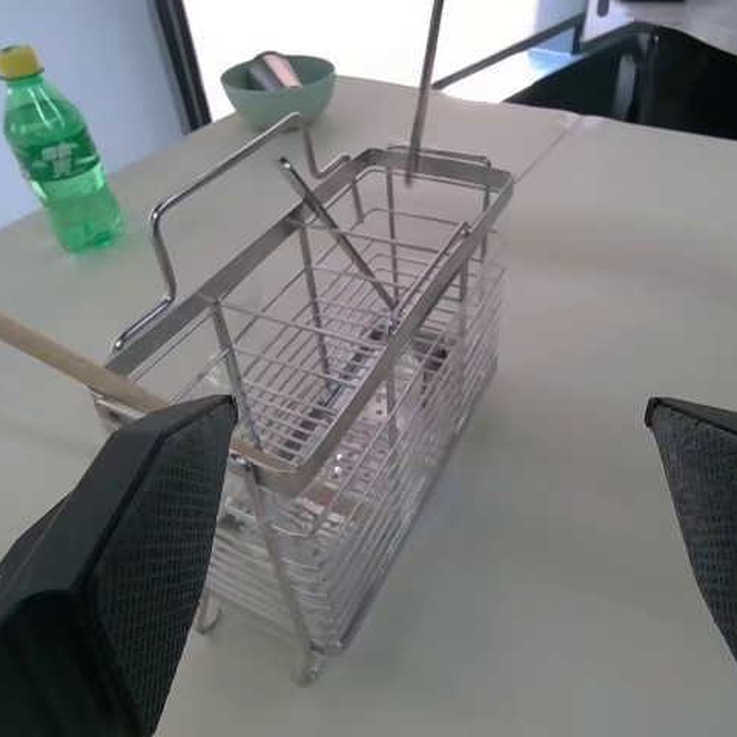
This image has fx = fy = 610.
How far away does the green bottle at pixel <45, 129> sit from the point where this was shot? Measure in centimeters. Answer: Maybe 50.7cm.
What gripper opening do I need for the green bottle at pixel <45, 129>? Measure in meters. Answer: Maybe 0.064m.
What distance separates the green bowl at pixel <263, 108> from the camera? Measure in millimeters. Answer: Approximately 718mm.
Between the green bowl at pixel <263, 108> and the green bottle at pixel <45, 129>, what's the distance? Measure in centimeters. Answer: It's about 27.6cm.
